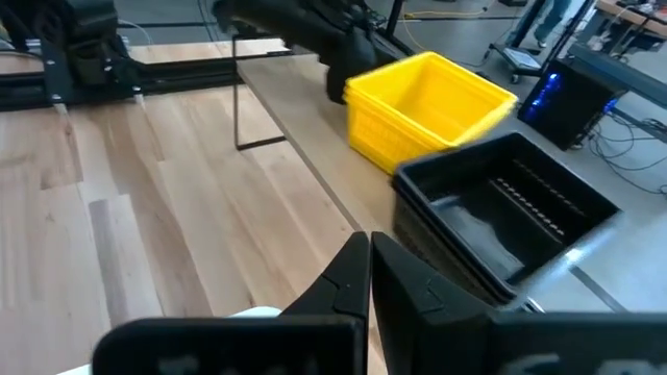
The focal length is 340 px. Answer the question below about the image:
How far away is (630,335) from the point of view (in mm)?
35

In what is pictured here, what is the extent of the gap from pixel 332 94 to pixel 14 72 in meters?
0.557

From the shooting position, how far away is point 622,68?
234.4cm

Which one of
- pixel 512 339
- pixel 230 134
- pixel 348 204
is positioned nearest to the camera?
pixel 512 339

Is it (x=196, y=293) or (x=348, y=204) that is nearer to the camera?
(x=348, y=204)

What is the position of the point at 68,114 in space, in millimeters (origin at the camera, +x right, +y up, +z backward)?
(-427, 119, -523)

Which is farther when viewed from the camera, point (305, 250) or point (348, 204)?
point (305, 250)

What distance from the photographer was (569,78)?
2419 mm

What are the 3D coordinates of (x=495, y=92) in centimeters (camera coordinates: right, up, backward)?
(17.0, 10.9, -37.4)

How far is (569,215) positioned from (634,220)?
2.513m

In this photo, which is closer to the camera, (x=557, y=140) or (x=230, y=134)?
(x=230, y=134)

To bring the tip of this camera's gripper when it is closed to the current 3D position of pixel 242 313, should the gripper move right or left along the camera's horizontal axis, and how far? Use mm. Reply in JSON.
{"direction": "left", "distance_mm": 115}

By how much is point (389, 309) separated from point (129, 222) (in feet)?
1.414

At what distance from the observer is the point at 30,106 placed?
0.513 m

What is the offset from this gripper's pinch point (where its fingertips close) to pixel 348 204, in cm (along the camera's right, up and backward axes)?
(-0.5, 0.6, -19.4)

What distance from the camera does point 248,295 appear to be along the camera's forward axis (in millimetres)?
381

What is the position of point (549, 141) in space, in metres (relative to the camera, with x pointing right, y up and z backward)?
(1.611, 0.380, -2.613)

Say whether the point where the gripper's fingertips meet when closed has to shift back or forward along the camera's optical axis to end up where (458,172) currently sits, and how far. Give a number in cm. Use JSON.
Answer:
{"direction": "forward", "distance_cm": 18.9}

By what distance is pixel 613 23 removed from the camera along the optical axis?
2.511 metres

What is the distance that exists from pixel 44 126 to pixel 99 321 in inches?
13.51

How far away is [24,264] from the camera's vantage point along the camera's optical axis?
0.354 metres

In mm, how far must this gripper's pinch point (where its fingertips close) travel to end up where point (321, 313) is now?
53

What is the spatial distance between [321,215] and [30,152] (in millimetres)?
406

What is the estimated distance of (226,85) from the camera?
669 mm

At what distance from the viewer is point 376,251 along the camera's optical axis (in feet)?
0.294

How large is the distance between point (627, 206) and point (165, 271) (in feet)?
9.258

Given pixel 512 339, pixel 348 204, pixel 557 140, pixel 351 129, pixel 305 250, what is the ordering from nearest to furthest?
pixel 512 339
pixel 348 204
pixel 351 129
pixel 305 250
pixel 557 140
